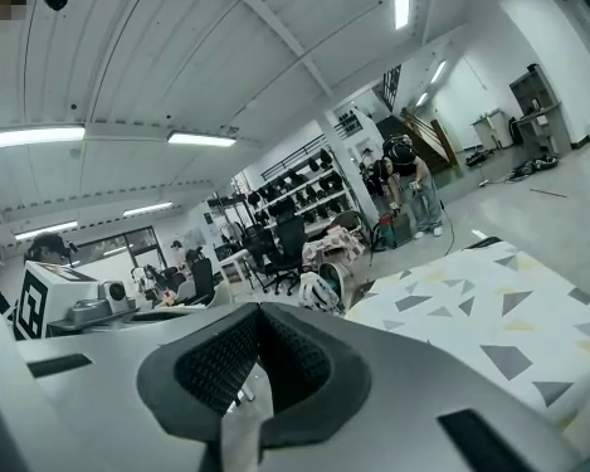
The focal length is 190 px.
### Estimate the camera's range to the spot at (279, 247).
A) 664 cm
B) 1374 cm
C) 155 cm
D) 321 cm
D

### Estimate the camera's range to the spot at (106, 166).
A) 274 cm
B) 387 cm
C) 547 cm
D) 194 cm
D

### Estimate the camera's range to the spot at (147, 135).
A) 176 cm
B) 54 cm
C) 98 cm
A

### Estimate the camera's range to the spot at (306, 77).
A) 525 cm
B) 362 cm
C) 249 cm
D) 762 cm
C

